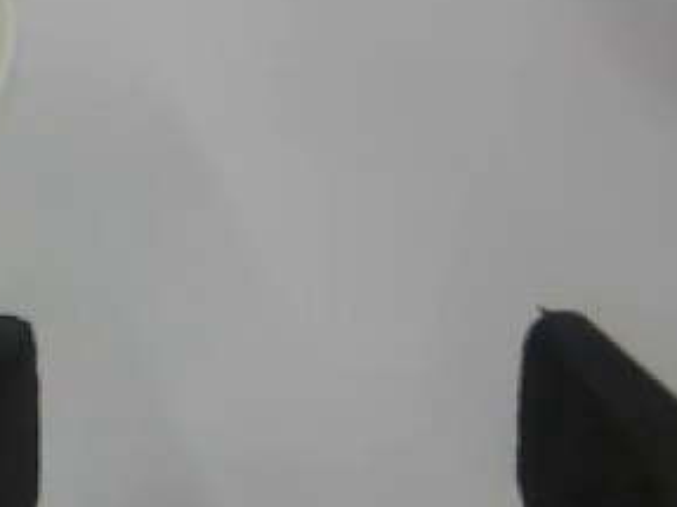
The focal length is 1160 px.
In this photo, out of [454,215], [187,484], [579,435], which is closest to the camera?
[579,435]

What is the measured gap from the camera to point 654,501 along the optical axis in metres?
0.085

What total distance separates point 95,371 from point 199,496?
29 mm

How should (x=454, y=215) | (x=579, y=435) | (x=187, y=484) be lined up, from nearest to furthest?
(x=579, y=435), (x=187, y=484), (x=454, y=215)

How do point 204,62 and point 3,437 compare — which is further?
point 204,62

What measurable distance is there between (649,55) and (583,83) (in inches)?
1.03

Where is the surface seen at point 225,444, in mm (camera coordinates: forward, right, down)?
(200, -19, 32)

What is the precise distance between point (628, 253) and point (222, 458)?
4.02 inches

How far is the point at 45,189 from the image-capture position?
22.6 centimetres

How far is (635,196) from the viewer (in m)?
0.264

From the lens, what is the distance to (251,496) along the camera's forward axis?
0.195 meters

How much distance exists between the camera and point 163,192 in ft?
0.764

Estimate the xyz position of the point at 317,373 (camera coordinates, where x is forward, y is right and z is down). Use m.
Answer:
(0.213, -0.004, 0.021)

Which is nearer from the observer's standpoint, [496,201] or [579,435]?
[579,435]

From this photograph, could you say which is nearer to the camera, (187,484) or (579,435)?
(579,435)

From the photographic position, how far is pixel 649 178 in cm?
26.9

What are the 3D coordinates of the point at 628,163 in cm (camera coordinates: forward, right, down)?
(27.1, 6.6, -2.1)

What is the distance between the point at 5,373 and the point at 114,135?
144 mm

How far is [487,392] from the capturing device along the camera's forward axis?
220mm

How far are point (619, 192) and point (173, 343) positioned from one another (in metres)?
0.110

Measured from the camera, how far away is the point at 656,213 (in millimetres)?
262

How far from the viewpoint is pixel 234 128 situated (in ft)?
0.818

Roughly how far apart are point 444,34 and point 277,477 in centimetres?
13.3
